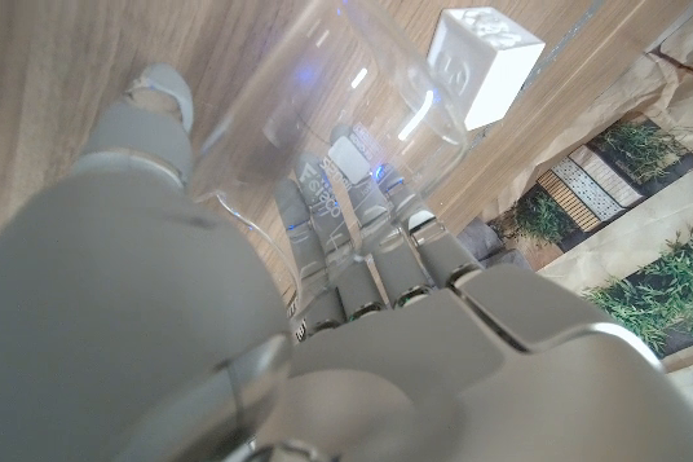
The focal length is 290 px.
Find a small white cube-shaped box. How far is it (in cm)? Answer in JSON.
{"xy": [485, 52], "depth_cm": 17.9}
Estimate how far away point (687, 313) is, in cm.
41.9
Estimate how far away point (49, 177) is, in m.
0.136
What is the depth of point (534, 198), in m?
0.536
